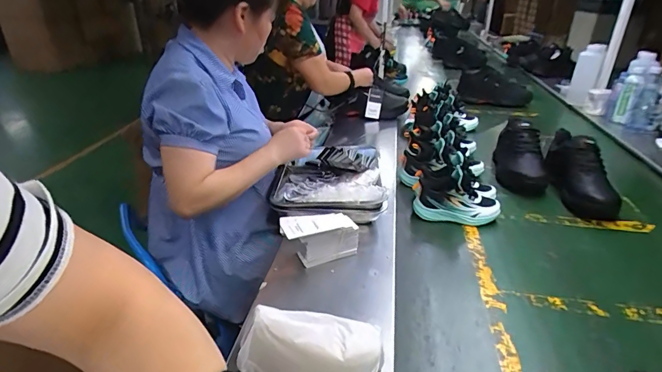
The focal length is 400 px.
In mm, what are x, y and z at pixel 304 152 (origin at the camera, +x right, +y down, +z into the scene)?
(-58, -74, 887)

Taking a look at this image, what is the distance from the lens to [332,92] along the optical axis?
4.629 ft

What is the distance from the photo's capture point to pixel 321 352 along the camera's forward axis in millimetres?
535

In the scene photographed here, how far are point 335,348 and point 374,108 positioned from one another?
1.131 metres

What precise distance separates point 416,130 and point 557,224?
0.523m

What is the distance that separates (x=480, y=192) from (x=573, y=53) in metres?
1.460

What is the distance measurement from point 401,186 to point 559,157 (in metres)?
0.412

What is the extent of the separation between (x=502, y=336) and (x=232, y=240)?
1.909 ft

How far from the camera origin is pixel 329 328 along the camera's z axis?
1.868 ft

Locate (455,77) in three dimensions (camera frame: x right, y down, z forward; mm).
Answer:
(672, -586, 2155)

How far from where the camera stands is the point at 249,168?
86.3cm

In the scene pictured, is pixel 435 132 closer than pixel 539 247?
No

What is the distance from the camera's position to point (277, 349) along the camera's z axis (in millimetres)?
534

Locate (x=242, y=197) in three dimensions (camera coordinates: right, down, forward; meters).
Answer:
(-0.208, 0.027, 0.936)

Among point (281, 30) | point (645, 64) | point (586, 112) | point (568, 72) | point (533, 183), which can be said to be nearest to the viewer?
point (533, 183)

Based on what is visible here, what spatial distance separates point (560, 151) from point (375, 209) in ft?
1.809

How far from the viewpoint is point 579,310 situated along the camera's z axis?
0.701m

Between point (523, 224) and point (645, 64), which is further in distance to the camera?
point (645, 64)

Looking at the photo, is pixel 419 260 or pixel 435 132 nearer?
pixel 419 260

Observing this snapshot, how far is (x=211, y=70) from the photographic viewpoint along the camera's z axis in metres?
0.808

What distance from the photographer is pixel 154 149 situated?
2.803 feet

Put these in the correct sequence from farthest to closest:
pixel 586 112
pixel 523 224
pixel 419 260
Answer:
pixel 586 112 > pixel 523 224 > pixel 419 260

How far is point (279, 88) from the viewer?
1305 mm
